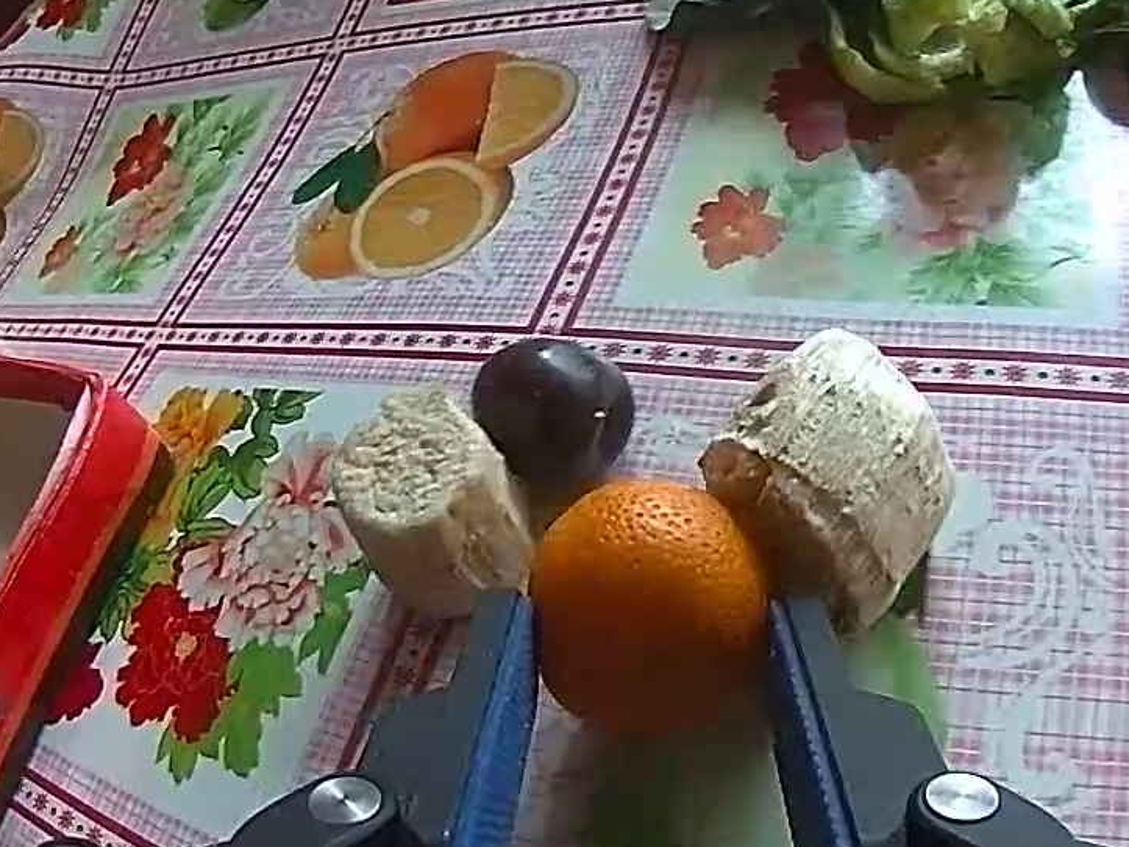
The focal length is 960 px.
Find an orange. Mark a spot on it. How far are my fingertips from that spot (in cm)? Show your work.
Where the fingertips would meet: at (649, 634), depth ≈ 12.9 cm
Orange: at (648, 588), depth ≈ 11.6 cm
Ahead = object depth − fingertip depth = 11.6 − 12.9 = -1.3 cm
Right of the fingertips ≈ 0.0 cm
Down from the fingertips ≈ -1.0 cm
Straight-line distance = √(ahead² + right² + down²) = √((-1.3)² + 0.0² + (-1.0)²) = 1.6 cm
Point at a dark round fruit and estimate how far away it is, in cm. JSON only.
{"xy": [553, 403], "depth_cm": 15.2}
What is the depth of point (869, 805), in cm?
7.9
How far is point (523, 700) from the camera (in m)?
0.108
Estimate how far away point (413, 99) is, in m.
0.273
